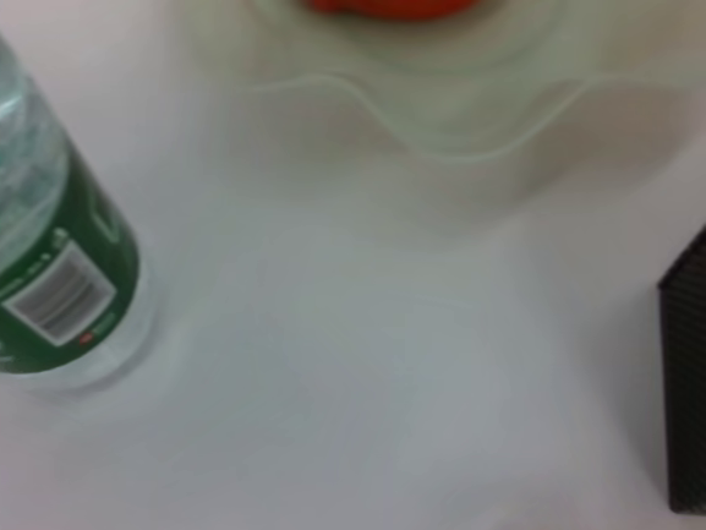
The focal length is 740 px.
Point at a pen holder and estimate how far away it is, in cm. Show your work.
Pixel: (688, 369)
Edges: (682, 252), (682, 512)
Span in pixels = 512 − 252 = 260 px
Real span ≈ 7.1 cm
Distance from the camera = focal length × real span ÷ span in pixels = 740 × 7.1 ÷ 260 = 20.2 cm
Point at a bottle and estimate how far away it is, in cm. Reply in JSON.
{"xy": [9, 245], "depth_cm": 15.7}
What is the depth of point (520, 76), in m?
0.262
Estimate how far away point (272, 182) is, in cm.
25.4
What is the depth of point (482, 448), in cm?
21.5
